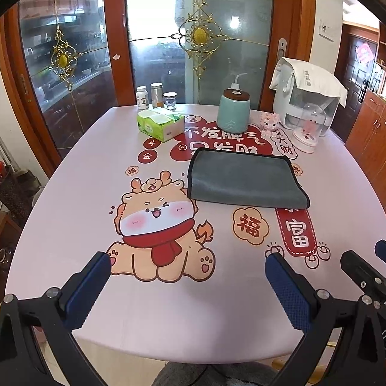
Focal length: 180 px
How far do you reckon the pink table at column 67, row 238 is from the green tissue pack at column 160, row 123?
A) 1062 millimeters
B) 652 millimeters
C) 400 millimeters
C
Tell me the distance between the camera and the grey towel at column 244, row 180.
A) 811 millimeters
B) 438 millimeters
B
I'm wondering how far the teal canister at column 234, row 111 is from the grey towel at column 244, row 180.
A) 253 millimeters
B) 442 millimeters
A
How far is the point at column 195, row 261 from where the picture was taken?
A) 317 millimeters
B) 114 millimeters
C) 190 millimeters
A
